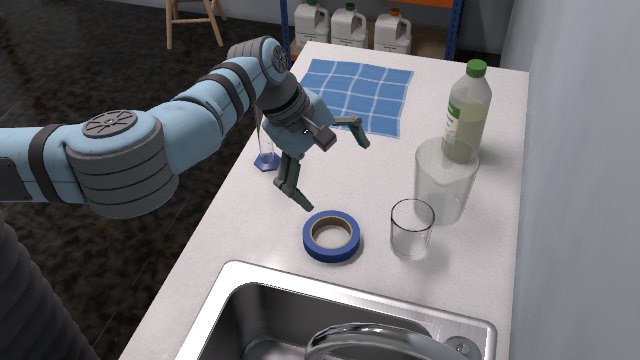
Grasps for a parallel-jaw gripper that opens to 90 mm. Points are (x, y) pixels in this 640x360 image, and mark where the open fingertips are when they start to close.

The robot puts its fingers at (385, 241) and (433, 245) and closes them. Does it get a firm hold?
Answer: No

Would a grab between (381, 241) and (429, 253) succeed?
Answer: No

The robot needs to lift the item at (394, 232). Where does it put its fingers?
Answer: [[384, 231], [432, 243]]

